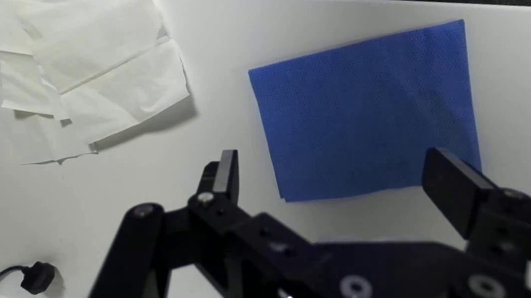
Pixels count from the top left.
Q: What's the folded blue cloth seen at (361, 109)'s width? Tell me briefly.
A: Around 24.5 centimeters across.
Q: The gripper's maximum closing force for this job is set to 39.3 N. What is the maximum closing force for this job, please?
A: 39.3 N
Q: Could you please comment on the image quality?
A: Fairly clear but low resolution
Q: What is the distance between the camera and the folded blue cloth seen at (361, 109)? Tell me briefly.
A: 41.4 centimeters.
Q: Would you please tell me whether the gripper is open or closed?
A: It is open.
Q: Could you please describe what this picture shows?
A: A dark gripper is above a white surface with a flat blue cloth or napkin, some crumpled white paper-like sheets at the upper left, and a small black object with a cord at the lower left.
